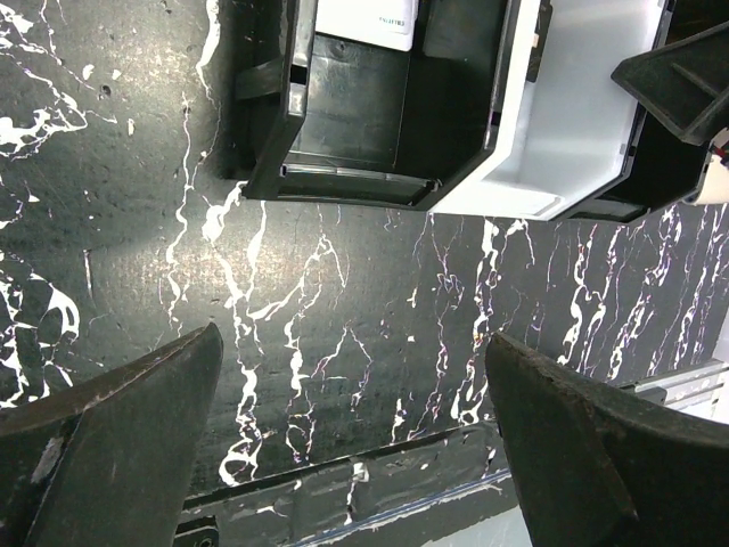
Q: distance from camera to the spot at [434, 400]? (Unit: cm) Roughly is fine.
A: 39cm
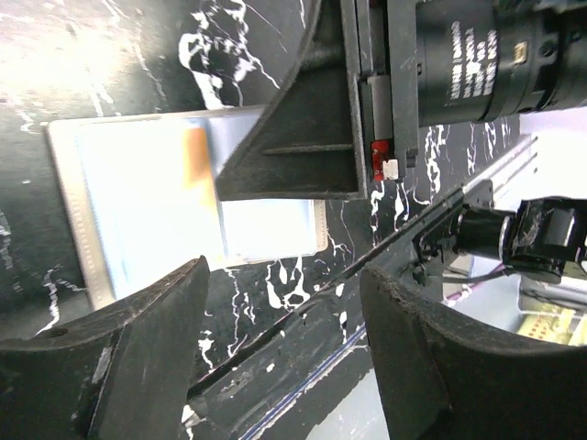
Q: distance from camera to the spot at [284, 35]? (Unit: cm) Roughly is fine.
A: 26cm
